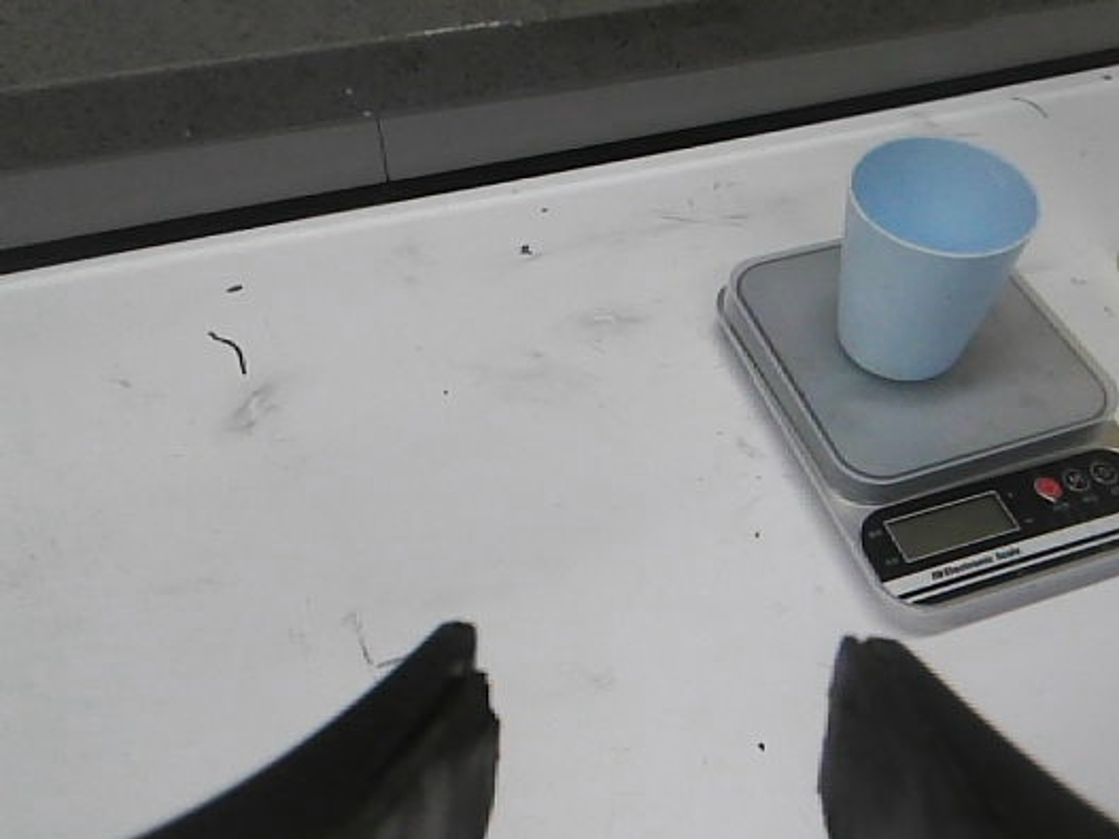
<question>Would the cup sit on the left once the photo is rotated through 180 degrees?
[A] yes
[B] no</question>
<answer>[A]</answer>
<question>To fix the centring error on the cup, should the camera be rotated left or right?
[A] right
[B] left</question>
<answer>[A]</answer>
